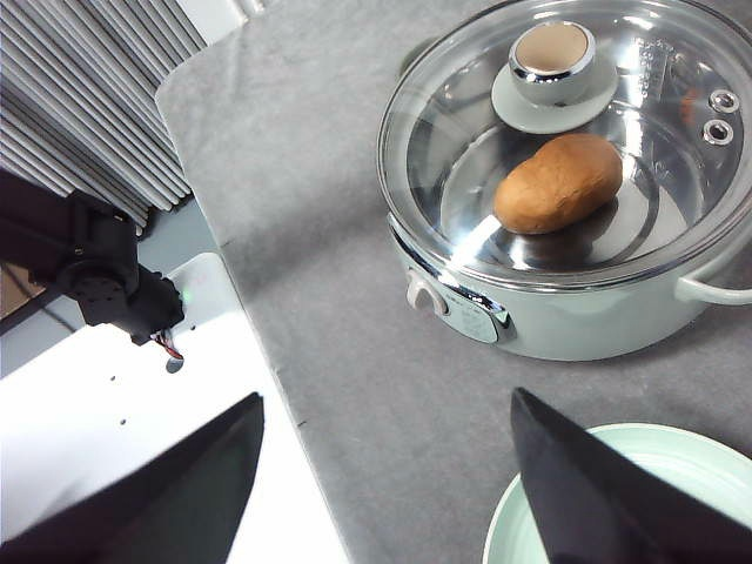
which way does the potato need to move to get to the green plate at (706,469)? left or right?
right
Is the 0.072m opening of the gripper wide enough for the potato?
yes
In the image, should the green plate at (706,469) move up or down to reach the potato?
up
